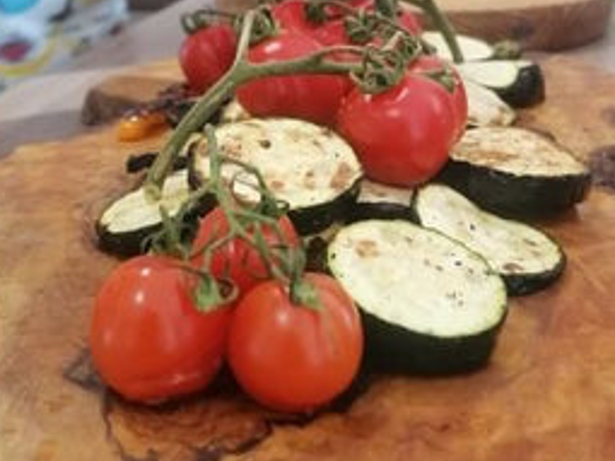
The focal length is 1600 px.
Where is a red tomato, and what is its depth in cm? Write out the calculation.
Pixel: (155, 331)
Opposite edges: (124, 261), (184, 394)
Apparent size = sqrt((184 - 124)**2 + (394 - 261)**2) = 146 px
True size ~ 4.3 cm
Distance from the camera = focal length * true size / apparent size = 1600 * 4.3 / 146 = 47.1 cm
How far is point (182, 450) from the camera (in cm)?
46.8
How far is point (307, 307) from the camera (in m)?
0.469
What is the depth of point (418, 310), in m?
0.496
